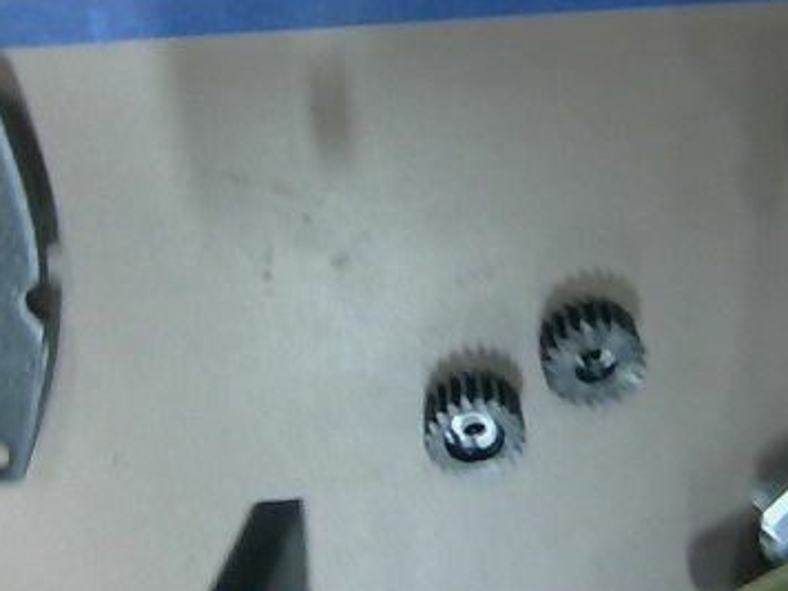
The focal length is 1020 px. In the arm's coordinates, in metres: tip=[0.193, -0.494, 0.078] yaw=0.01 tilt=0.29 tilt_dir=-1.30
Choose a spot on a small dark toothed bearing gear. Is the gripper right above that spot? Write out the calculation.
Small dark toothed bearing gear: at (592, 348)
Where the gripper would land: (523, 303)
Offset right in the picture ≈ 0.014 m
Offset up in the picture ≈ -0.007 m
Picture right, in the arm's axes = (cos(yaw), sin(yaw)) = (cos(0.01), sin(0.01)) = (1.000, 0.010)
Picture up, in the arm's axes = (-sin(yaw), cos(yaw)) = (-0.010, 1.000)
Move = offset right · picture right + offset up · picture up = 0.014 · (1.000, 0.010) + (-0.007) · (-0.010, 1.000) = (0.014, -0.007) m
New position = tip + move = (0.193, -0.494) + (0.014, -0.007) = (0.207, -0.501) m
Distance to move = √(0.014² + (-0.007)²) = 0.016 m
Lined up (within 0.02 m)? 0.016 < 0.02, so yes
